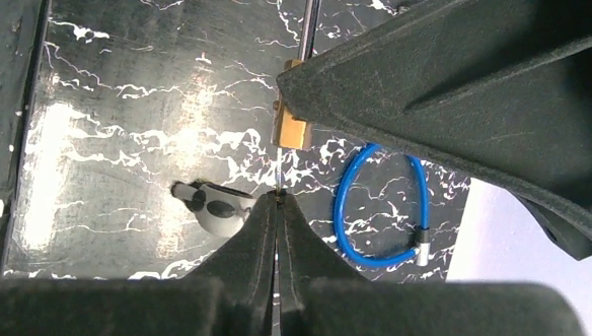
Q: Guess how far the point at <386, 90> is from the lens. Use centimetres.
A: Around 11.7 centimeters.
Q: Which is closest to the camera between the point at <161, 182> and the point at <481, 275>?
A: The point at <161, 182>.
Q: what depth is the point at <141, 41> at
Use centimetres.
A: Around 35.7 centimeters.
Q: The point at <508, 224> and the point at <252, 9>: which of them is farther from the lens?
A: The point at <508, 224>.
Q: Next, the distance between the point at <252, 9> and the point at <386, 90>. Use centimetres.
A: Around 33.6 centimeters.
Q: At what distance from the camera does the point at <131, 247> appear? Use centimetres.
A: Around 39.9 centimeters.
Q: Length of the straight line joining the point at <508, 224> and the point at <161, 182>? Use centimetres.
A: Around 61.5 centimeters.
